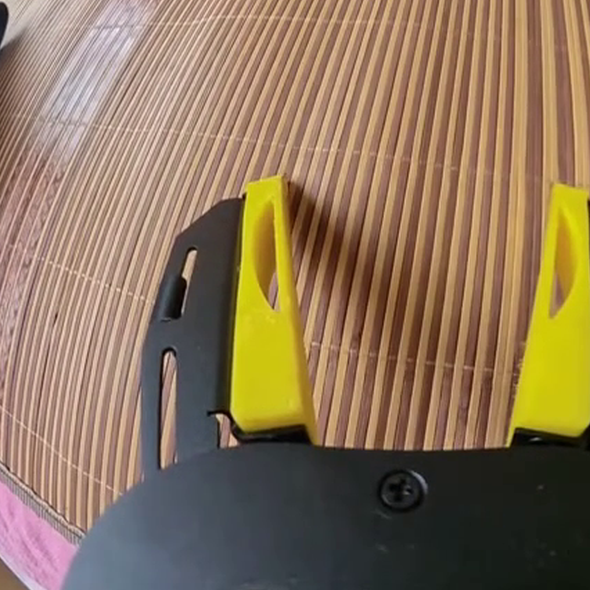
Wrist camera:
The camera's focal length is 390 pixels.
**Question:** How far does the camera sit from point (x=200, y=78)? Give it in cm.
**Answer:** 22.0 centimetres.

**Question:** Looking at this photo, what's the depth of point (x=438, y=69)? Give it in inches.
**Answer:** 7.0 inches.

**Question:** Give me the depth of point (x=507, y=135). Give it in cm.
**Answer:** 16.2 centimetres.

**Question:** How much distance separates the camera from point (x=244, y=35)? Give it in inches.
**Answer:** 8.6 inches.

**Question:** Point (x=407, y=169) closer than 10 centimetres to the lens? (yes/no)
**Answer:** No.

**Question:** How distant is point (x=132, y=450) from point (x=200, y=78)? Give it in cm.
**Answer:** 21.2 centimetres.

